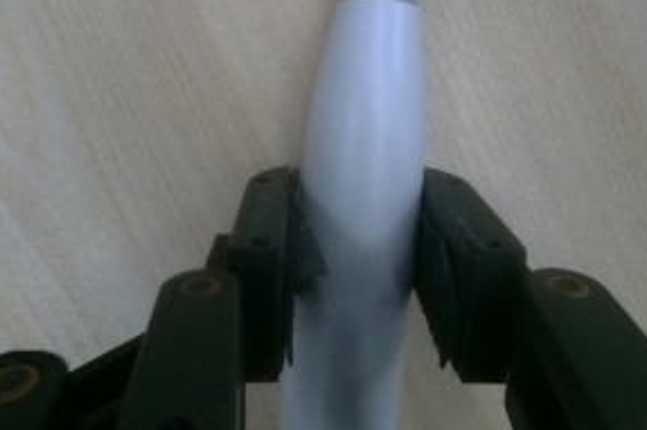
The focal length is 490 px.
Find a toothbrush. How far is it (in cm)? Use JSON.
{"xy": [364, 158], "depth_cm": 8.4}
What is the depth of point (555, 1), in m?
0.107
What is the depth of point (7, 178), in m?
0.110
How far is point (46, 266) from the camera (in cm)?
11.3
